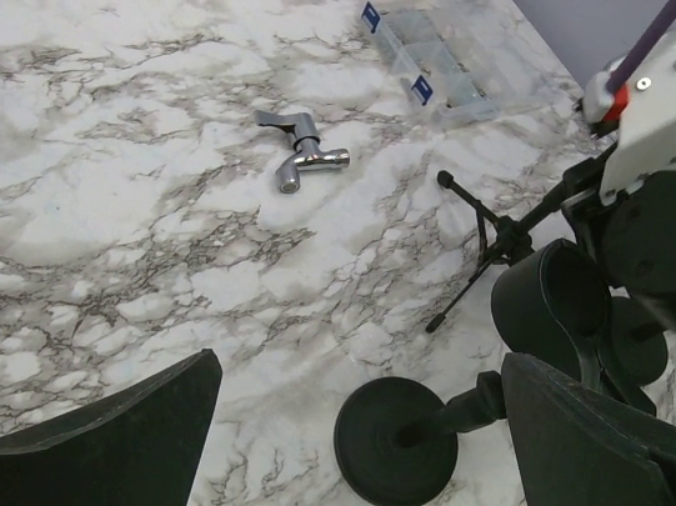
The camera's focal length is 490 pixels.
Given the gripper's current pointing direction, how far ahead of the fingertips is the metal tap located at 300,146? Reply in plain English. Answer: Depth-wise, along the approach, the metal tap located at 300,146 lies in front of the fingers by 35.3 centimeters.
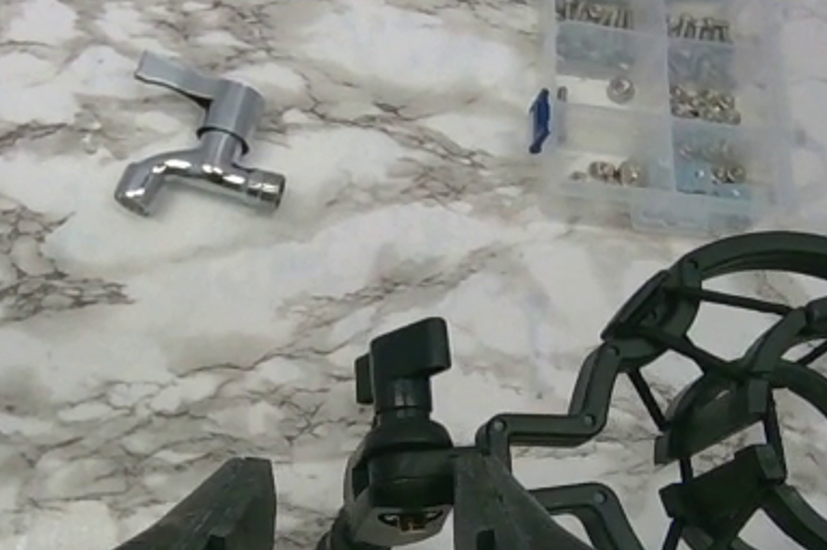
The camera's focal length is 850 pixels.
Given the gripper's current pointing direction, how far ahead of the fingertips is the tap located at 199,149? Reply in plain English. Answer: Depth-wise, along the approach, the tap located at 199,149 lies in front of the fingers by 28.7 centimeters.
